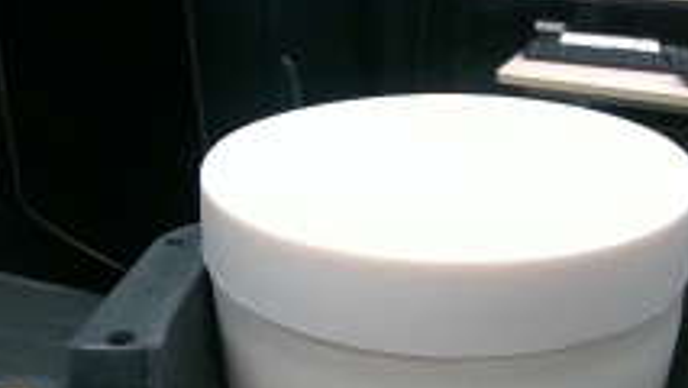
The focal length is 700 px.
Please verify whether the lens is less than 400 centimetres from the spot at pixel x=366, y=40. yes
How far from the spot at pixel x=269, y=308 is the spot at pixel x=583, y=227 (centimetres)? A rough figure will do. 3 centimetres
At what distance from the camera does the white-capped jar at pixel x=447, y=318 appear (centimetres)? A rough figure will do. 6 centimetres
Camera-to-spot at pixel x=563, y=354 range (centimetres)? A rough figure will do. 7 centimetres
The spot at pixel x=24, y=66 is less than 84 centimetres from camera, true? no
